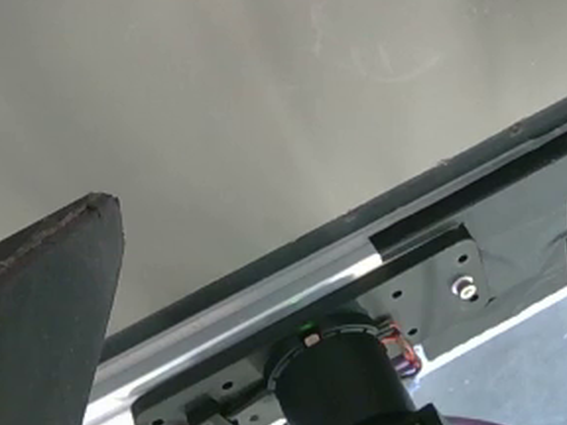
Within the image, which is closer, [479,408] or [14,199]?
[14,199]

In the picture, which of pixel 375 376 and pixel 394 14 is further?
pixel 375 376

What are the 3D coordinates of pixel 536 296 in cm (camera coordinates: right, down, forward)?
(15.7, 5.1, 47.6)

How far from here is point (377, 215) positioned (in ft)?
1.293

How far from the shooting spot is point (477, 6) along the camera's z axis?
1.032ft

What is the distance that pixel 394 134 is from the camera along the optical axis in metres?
0.350

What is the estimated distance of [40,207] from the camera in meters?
0.310

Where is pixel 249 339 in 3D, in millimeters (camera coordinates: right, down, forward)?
(-17, 65, 413)

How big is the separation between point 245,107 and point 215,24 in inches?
1.65

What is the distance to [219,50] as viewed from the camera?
0.287 m

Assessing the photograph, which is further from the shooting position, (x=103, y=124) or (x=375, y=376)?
(x=375, y=376)

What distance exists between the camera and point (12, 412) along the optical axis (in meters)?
0.108

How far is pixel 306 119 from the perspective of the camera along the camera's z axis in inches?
12.81

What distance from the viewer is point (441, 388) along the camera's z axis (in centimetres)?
51.5

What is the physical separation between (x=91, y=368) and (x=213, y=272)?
231mm

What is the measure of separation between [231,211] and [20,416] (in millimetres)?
238

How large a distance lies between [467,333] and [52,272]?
0.391 meters

